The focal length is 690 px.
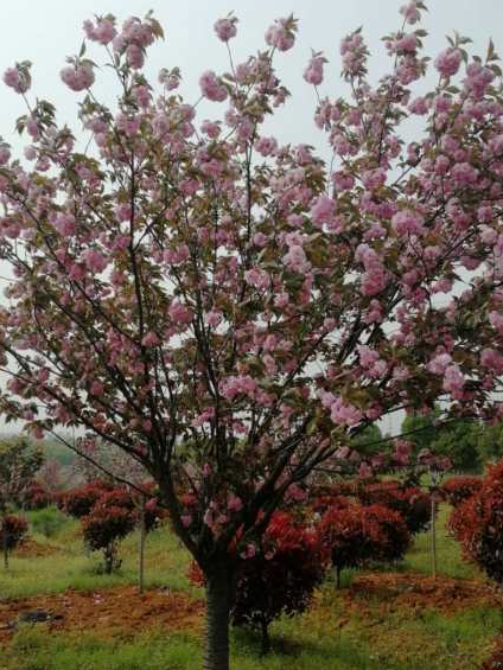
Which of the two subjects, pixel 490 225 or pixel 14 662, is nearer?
pixel 490 225

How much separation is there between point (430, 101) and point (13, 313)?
3347 millimetres

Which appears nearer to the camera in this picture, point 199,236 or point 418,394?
point 418,394

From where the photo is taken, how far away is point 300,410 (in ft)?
12.6

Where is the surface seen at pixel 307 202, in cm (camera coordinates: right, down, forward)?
(39, -91, 479)

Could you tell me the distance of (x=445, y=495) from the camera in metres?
5.09

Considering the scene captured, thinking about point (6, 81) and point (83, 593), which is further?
point (83, 593)

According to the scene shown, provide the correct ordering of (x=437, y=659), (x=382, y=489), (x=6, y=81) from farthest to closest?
(x=382, y=489), (x=437, y=659), (x=6, y=81)

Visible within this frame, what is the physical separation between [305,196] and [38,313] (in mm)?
2127

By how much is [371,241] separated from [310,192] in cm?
93

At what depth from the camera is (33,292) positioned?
4.68 m

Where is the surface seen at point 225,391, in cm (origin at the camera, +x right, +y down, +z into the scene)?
(-15, 34, 413)

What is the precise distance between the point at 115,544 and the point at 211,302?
1050 cm

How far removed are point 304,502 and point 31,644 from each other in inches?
168

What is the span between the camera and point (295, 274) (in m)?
3.89

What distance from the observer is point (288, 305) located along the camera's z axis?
429 centimetres

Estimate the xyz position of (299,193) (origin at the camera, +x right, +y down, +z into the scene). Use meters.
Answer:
(0.33, -0.97, 4.82)

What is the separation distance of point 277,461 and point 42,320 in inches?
80.8

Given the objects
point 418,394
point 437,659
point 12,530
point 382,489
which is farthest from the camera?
point 12,530

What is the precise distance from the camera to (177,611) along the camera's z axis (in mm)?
8878

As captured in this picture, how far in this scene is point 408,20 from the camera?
4.81 metres

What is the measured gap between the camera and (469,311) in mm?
3794

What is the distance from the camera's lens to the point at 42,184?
4823mm
